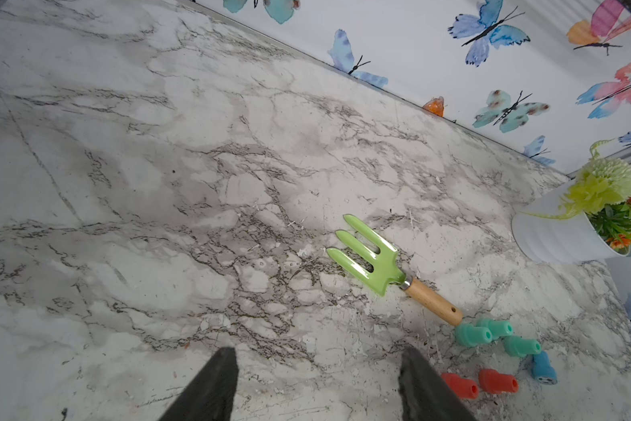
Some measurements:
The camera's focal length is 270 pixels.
lateral offset of the green garden fork from the gripper fingers? Measure in centimetres. A rough figure will do.
Answer:
9 cm to the right.
Teleop check — nudging the hand 10 cm forward, would it still be short of the green garden fork?
Answer:
Yes.
